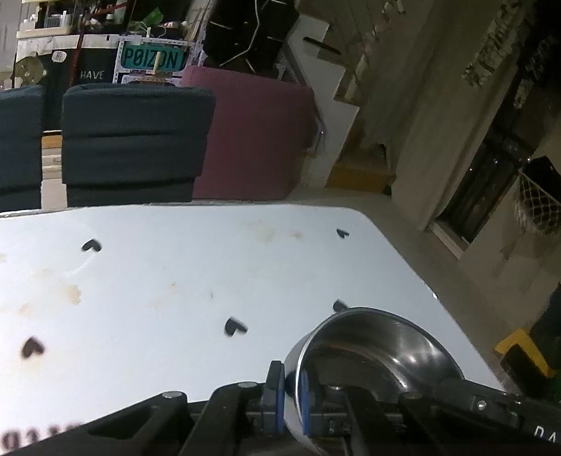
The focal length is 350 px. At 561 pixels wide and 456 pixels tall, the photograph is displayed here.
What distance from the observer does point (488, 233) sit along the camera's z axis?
203.0 centimetres

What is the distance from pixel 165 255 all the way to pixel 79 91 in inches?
20.35

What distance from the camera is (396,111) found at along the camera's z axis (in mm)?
2635

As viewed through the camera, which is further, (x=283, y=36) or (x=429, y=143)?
(x=429, y=143)

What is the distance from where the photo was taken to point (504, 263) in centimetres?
188.7

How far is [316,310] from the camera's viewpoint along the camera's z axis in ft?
1.460

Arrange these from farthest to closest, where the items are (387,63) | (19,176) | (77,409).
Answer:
(387,63) → (19,176) → (77,409)

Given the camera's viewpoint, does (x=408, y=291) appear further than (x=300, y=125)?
No

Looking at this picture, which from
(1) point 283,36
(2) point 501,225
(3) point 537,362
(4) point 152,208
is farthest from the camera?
(2) point 501,225

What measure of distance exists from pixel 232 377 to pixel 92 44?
1.875 meters

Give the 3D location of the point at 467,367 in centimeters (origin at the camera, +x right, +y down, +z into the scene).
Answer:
(28.3, 20.0, 43.4)

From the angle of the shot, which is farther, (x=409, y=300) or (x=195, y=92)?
(x=195, y=92)

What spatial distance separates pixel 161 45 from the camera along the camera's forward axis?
158.4 cm

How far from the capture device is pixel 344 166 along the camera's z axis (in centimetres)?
251.9

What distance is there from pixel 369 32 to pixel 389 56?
356mm

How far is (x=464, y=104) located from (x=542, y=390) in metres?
1.915

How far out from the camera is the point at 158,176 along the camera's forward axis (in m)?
0.872

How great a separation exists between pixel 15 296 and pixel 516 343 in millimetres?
1975

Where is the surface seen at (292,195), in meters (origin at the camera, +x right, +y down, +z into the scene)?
(0.077, -0.218, 2.298)

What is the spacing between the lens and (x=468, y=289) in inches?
80.88

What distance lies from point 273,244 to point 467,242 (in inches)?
88.41

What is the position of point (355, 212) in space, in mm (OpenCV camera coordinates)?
(153, -33, 705)

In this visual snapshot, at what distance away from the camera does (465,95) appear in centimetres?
209.7
